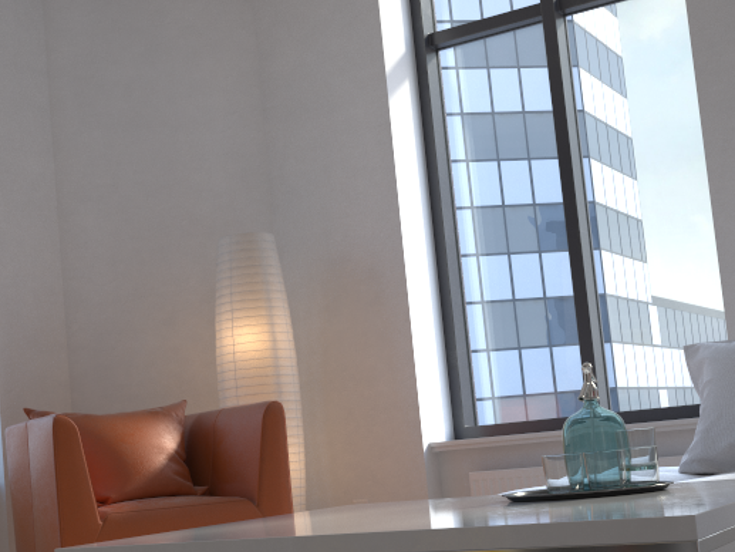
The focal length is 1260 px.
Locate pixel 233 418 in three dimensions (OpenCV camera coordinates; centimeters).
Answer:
(-50, 54, 468)

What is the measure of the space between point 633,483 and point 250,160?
3.71 m

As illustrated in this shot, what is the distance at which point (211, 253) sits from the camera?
577 centimetres

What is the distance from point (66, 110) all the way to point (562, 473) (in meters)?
3.88

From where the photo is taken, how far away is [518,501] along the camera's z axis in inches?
97.6

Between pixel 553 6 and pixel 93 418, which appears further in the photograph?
pixel 553 6

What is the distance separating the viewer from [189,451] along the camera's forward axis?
4.94 m

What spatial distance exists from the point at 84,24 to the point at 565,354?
2643 mm

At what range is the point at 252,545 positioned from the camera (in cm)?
195

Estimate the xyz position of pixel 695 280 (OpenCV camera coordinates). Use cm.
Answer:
(137, 3, 544)

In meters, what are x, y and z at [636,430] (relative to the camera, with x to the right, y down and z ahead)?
(0.52, 0.30, 2.48)

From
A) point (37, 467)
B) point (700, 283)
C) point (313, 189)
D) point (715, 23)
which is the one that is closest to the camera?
point (37, 467)

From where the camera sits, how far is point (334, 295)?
570cm

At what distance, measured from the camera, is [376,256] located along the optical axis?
18.4 feet

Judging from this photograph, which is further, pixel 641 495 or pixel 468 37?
pixel 468 37

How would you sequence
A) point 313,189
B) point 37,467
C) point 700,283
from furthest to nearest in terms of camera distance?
1. point 313,189
2. point 700,283
3. point 37,467

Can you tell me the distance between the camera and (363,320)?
5.62 metres

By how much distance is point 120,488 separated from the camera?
4.44 m

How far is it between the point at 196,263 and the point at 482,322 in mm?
1340

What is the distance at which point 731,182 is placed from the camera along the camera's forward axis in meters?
4.95

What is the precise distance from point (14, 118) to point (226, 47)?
1.09 meters

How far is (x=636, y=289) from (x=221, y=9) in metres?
2.31
